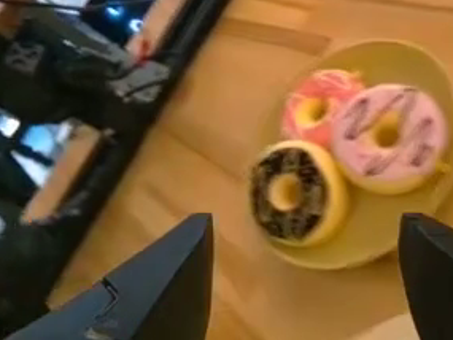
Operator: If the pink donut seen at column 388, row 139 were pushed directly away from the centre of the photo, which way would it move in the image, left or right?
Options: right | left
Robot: right
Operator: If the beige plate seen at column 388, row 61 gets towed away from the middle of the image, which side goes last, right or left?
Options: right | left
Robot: left
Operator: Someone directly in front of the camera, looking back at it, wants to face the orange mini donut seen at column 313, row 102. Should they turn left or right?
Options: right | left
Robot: left
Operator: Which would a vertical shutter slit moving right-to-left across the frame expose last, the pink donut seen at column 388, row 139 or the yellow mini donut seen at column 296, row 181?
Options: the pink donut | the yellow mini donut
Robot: the yellow mini donut
